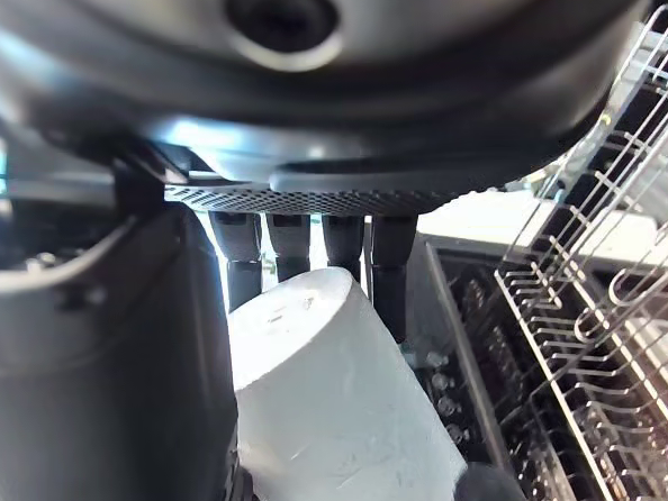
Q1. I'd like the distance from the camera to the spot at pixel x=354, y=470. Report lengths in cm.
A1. 8.8 cm.

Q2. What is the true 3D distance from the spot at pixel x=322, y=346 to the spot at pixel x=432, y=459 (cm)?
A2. 5.1 cm.

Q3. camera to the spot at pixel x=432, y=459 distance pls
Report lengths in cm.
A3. 9.8 cm.

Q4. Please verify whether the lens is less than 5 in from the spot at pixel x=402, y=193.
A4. Yep.

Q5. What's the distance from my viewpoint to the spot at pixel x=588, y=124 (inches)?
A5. 2.4 in.

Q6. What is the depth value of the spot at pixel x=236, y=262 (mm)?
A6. 149 mm.

